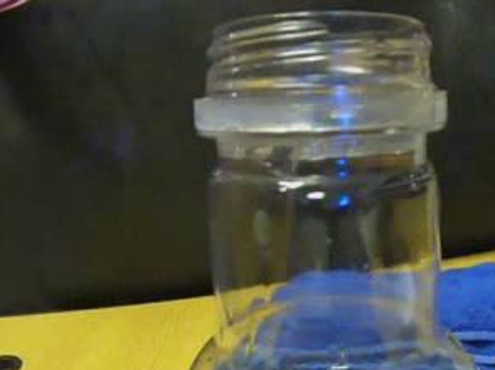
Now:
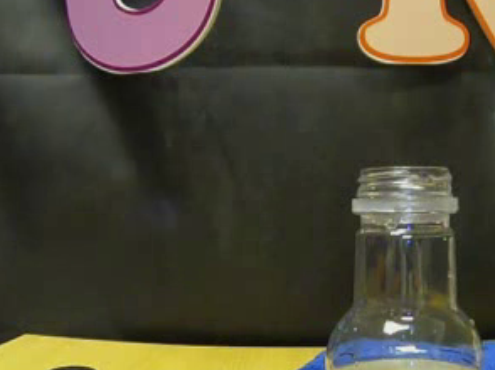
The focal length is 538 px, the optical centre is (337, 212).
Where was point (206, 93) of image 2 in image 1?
[85, 19]
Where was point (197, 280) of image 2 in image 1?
[114, 235]
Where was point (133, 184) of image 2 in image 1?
[23, 137]
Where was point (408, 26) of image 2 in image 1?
out of view
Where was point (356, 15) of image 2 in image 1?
out of view
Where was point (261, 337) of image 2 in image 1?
[199, 289]
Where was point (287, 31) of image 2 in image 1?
out of view
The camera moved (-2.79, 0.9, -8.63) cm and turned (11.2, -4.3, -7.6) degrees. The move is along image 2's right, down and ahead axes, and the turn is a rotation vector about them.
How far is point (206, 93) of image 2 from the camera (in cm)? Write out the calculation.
In image 1: (85, 19)
Lens distortion: too large to triangulate
Depth ≈ 52.2 cm
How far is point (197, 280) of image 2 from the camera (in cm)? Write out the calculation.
In image 1: (114, 235)
Lens distortion: too large to triangulate
Depth ≈ 55.4 cm
